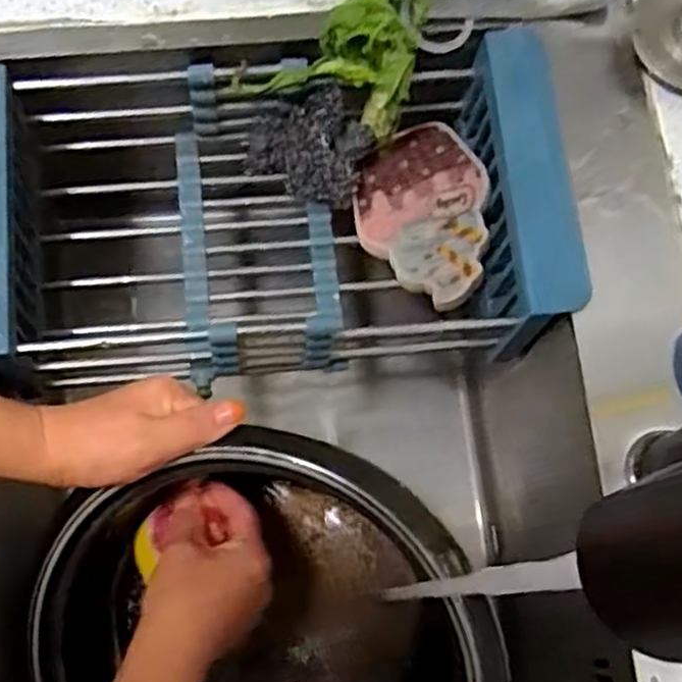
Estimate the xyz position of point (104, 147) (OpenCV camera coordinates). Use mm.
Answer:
(-176, -139, 574)

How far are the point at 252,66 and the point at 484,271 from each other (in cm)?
20.5

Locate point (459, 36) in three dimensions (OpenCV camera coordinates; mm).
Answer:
(72, -191, 538)

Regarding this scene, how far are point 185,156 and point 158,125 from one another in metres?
0.028

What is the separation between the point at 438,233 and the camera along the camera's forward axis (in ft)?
1.762

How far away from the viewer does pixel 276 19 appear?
0.530m

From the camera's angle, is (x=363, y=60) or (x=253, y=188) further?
(x=253, y=188)

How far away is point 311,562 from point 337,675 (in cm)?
8.0

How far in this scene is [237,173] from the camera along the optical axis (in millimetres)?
571

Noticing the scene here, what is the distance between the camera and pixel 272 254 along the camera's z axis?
55.4 cm

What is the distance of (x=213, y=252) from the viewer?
552 millimetres

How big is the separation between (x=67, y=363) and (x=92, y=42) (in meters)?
0.207

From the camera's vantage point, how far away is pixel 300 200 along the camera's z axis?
0.560 m

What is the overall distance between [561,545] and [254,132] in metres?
0.369

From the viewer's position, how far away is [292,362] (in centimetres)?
50.6

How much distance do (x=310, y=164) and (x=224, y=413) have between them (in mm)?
221

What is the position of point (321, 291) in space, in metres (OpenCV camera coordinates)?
(-0.016, -0.032, 0.546)

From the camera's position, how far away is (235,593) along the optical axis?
421 mm

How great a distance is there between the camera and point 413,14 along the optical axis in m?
0.532
